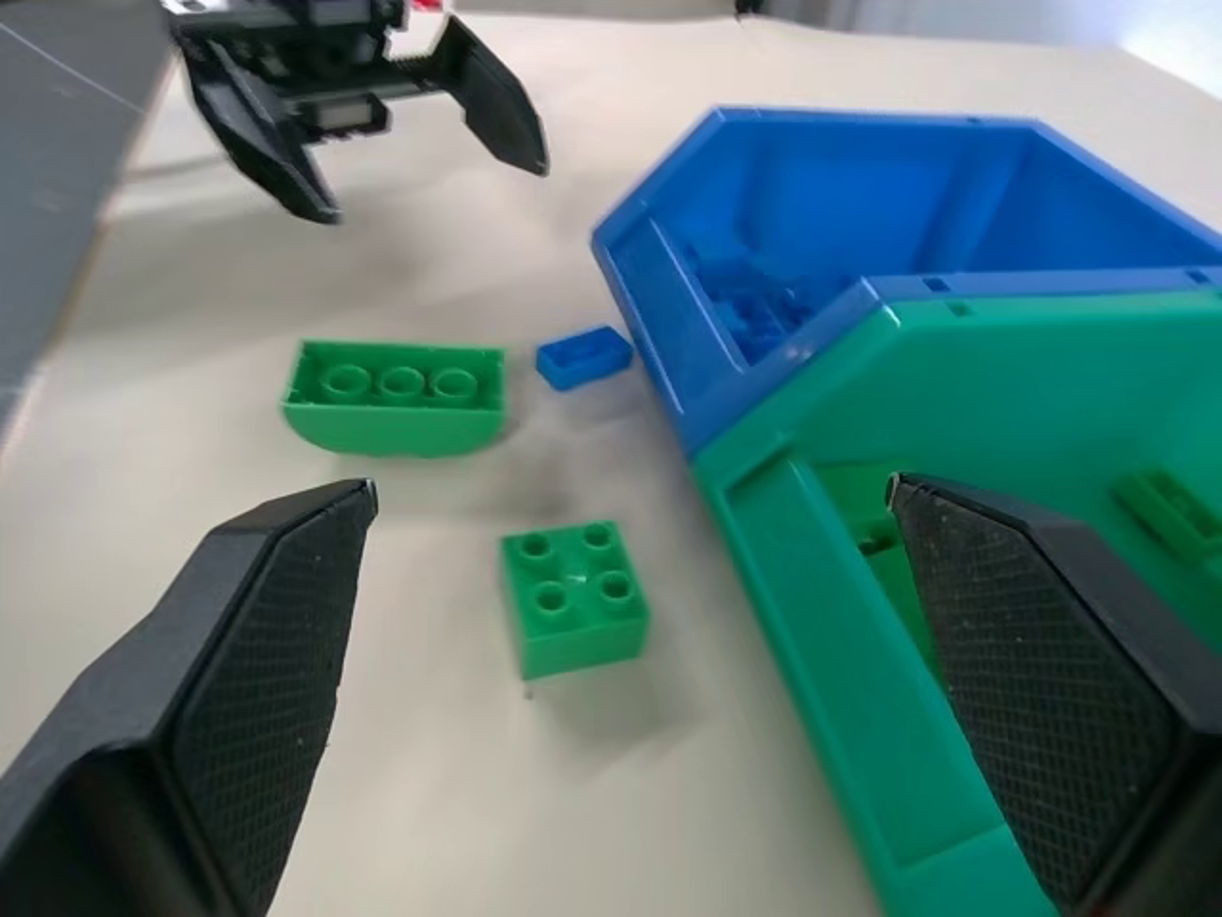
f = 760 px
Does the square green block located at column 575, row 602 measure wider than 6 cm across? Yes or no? No.
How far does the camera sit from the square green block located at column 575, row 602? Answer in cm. 18.2
